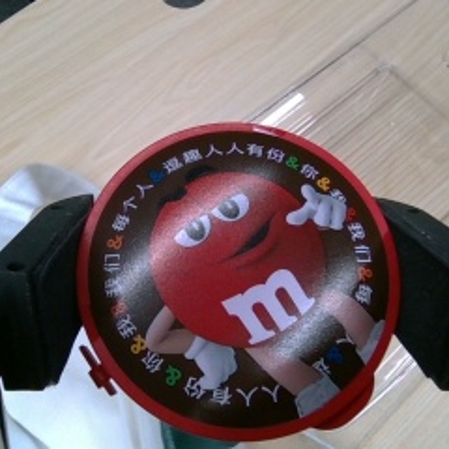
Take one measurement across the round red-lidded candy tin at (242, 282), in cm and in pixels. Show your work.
Physical size: about 5.7 cm
Endpoints: (79, 282), (397, 282)
Size in the image = 397 - 79 = 318 px
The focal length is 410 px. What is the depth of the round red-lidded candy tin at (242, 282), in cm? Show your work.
Distance from the camera = focal length * physical size / size in the image = 410 * 5.7 / 318 = 7.3 cm
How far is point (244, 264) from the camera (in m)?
0.07
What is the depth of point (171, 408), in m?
0.07
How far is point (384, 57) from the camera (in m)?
0.35
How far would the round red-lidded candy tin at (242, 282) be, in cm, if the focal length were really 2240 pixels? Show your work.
Distance from the camera = focal length * physical size / size in the image = 2240 * 5.7 / 318 = 40.2 cm
